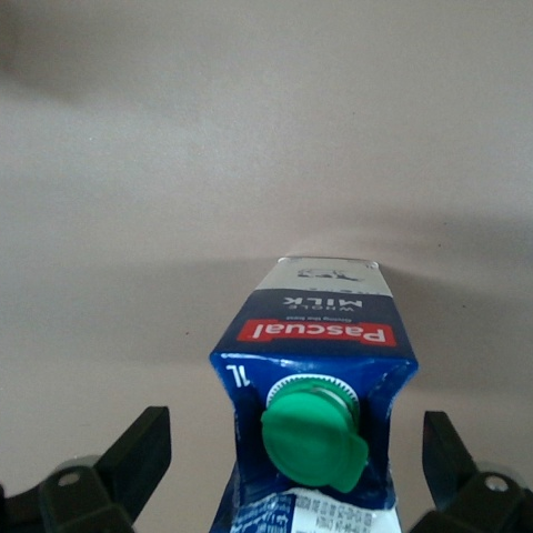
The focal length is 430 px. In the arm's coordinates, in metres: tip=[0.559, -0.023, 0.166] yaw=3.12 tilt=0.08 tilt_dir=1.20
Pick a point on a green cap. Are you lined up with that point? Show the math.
Green cap: pixel (311, 442)
Spot straight below the gripper: (297, 434)
Gap right in the image ≈ 0.008 m
Gap up in the image ≈ 0.016 m
Image right, in the arm's axes = (cos(yaw), sin(yaw)) = (cos(3.12), sin(3.12)) = (-1.000, 0.022)
Image up, in the arm's axes = (-sin(yaw), cos(yaw)) = (-0.022, -1.000)
Move = gap right × image right + gap up × image up = 0.008 × (-1.000, 0.022) + 0.016 × (-0.022, -1.000) = (-0.008, -0.016) m
Goal = tip + move = (0.559, -0.023) + (-0.008, -0.016) = (0.551, -0.039) m
Length of the move = √((-0.008)² + (-0.016)²) = 0.018 m
Lined up (within 0.02 m)? 0.018 < 0.02, so yes
